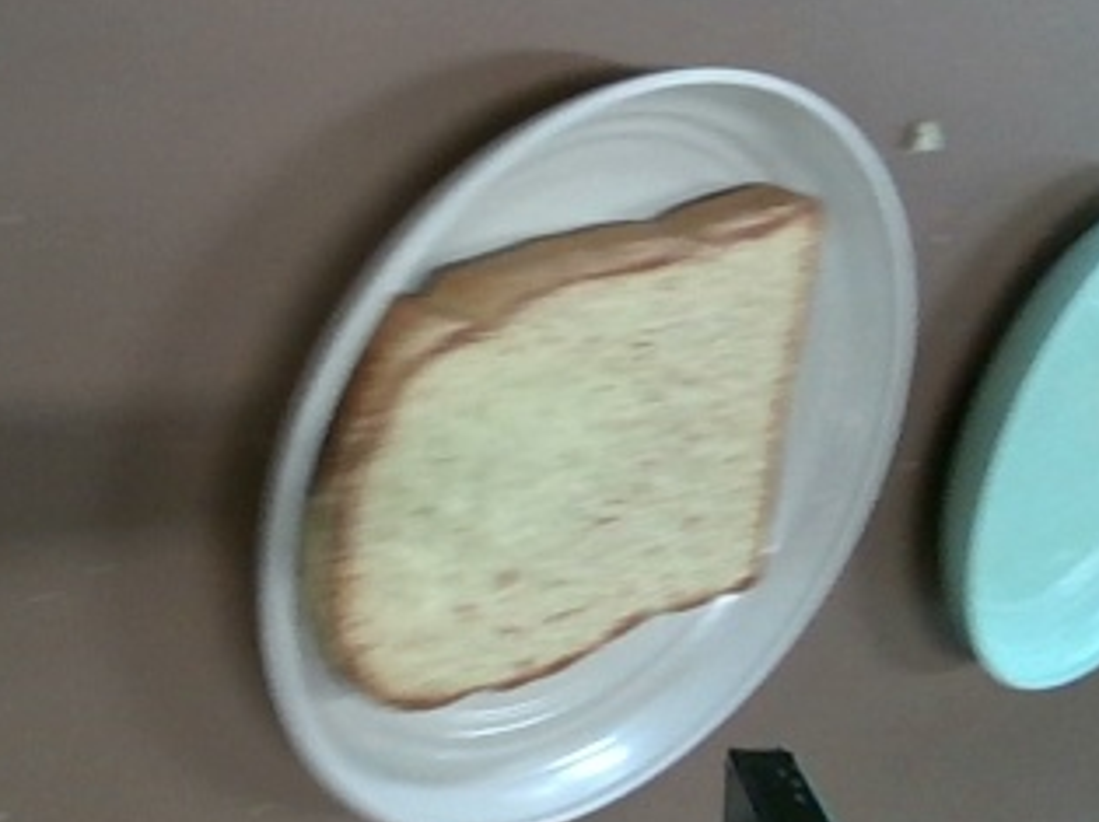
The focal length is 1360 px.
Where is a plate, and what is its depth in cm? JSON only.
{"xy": [484, 767], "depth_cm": 35.6}
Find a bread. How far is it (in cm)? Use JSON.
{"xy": [554, 452], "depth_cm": 32.0}
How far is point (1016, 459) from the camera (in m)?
0.47
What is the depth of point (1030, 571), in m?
0.50
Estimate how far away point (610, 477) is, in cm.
33.5
